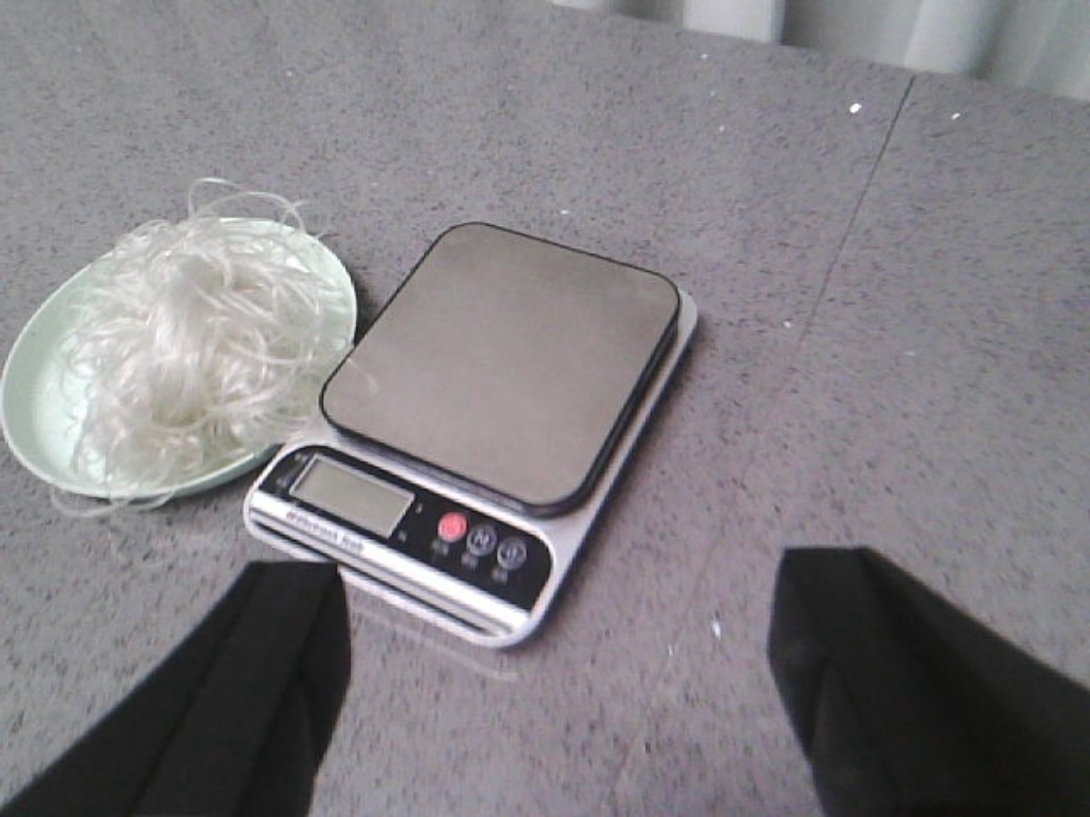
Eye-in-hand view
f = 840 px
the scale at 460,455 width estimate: 0.14m.
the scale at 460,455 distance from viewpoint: 0.36m.
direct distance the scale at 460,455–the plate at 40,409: 0.23m.
